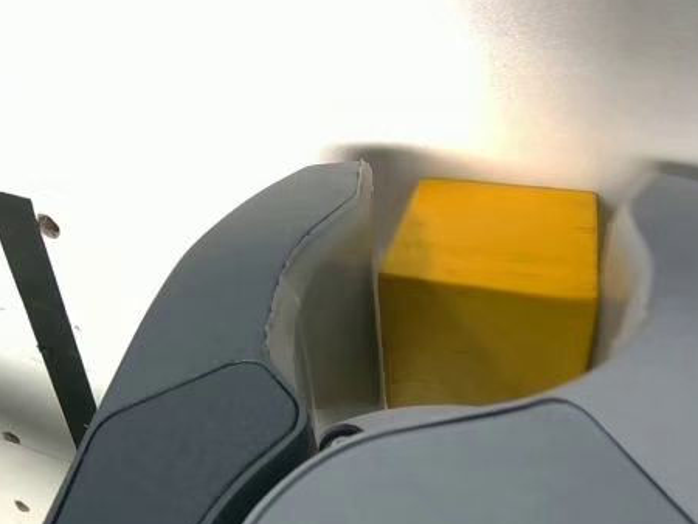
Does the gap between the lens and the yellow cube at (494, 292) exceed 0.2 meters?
No.

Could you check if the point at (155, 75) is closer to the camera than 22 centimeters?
Yes.

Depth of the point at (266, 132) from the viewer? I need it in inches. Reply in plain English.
The depth of the point at (266, 132) is 6.0 inches.

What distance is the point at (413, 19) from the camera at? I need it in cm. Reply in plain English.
The camera is separated from the point at (413, 19) by 12.4 centimeters.

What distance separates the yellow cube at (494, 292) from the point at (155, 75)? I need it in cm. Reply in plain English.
Measured point to point, the yellow cube at (494, 292) and the point at (155, 75) are 10.2 centimeters apart.

